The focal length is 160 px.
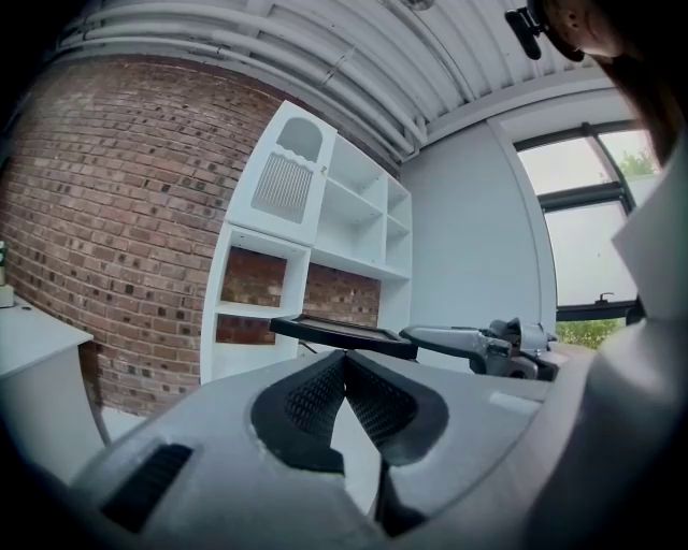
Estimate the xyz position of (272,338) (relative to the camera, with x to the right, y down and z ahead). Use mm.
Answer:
(-363, 332, 742)

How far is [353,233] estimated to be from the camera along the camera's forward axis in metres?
1.021

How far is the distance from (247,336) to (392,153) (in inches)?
73.73

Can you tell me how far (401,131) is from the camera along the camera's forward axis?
131.2 centimetres

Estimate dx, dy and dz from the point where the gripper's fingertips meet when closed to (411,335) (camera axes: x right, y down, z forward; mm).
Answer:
(62, 13, 49)

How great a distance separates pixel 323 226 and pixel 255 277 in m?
0.449

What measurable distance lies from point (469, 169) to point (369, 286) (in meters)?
1.300

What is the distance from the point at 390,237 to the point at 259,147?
3.138 ft

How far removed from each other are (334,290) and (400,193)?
0.835 m

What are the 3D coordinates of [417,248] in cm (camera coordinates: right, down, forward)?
(61.2, -20.5, 129.0)

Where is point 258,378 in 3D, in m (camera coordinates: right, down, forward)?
(-0.042, 0.051, 0.065)

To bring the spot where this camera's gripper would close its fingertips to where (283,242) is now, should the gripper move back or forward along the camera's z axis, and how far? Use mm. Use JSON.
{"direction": "forward", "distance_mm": 404}

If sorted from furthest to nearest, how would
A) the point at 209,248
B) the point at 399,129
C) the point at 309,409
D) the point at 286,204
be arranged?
the point at 399,129 > the point at 209,248 > the point at 286,204 > the point at 309,409

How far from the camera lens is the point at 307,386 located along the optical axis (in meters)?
0.066

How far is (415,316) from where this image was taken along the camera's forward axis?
1.176 metres

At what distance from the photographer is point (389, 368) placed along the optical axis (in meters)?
0.078

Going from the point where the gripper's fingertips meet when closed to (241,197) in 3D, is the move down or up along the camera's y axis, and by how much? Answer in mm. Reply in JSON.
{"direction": "up", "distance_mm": 284}

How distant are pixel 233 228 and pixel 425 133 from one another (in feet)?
5.659

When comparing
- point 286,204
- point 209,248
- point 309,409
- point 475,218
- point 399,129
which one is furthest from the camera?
point 399,129

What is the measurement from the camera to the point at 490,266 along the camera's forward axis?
0.850m

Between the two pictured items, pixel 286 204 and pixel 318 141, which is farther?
pixel 318 141

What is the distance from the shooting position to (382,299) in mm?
1129

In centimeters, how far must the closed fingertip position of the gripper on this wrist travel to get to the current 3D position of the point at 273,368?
5.8

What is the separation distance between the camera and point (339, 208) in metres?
0.863

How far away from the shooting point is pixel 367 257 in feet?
2.956

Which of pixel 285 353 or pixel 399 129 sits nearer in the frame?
pixel 285 353

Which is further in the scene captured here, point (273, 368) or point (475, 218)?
point (475, 218)
